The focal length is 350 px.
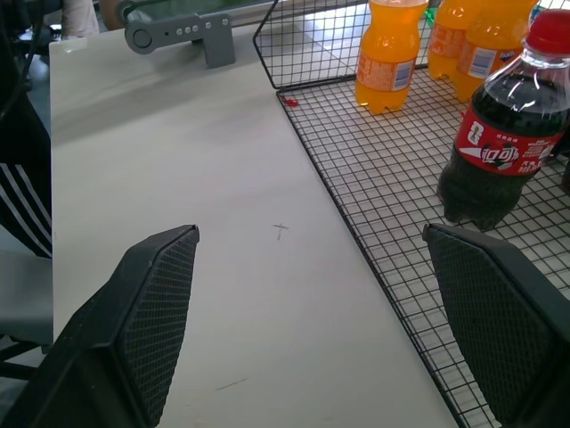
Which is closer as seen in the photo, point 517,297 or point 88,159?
point 517,297

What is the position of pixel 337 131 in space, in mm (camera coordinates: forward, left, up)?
(395, -63, 93)

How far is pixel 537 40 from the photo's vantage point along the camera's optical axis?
0.695ft

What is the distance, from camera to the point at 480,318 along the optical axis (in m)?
0.074

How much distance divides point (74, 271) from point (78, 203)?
8.0 centimetres

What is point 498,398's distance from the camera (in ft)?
0.226

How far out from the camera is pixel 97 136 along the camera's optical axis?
1.308ft

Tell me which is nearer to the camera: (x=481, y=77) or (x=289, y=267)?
(x=289, y=267)

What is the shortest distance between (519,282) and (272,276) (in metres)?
0.211

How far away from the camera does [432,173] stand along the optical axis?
34.4 cm

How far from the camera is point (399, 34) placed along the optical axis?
344 millimetres

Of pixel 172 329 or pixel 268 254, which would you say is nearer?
pixel 172 329

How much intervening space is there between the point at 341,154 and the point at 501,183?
15.2cm

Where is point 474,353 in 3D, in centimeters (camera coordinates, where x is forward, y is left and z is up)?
(7.7, -4.2, -3.1)

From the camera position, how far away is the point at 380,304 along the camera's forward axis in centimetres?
25.0

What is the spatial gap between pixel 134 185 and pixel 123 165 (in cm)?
3.7

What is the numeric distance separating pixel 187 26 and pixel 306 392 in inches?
17.67

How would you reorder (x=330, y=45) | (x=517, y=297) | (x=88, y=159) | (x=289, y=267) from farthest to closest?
(x=330, y=45) > (x=88, y=159) > (x=289, y=267) > (x=517, y=297)

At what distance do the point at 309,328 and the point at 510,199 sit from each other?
0.185m

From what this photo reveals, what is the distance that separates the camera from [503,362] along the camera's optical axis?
2.65 inches

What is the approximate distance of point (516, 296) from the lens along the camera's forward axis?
6.4 centimetres

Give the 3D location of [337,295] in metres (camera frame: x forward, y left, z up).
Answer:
(0.256, -0.041, -0.059)

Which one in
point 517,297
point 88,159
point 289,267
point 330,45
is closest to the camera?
point 517,297
